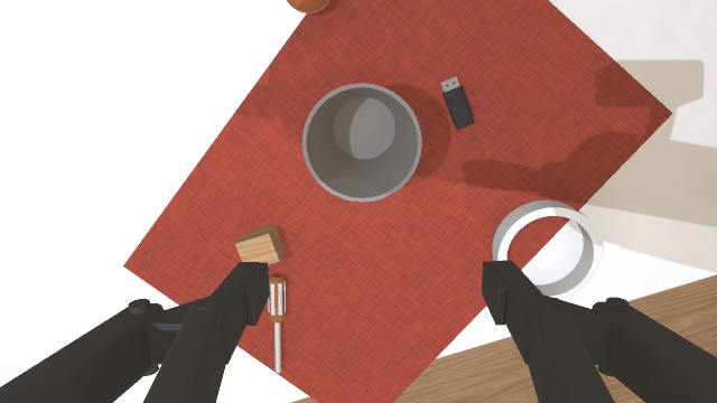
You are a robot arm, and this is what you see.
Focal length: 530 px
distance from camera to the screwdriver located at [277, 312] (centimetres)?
49.6 centimetres.
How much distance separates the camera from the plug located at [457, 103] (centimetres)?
44.4 centimetres.
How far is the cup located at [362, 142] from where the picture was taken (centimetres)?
46.2 centimetres.
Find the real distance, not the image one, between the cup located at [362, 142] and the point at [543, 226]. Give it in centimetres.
18.4 centimetres.
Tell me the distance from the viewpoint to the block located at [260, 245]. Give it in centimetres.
46.6 centimetres.
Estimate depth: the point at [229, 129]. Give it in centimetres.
46.6 centimetres.
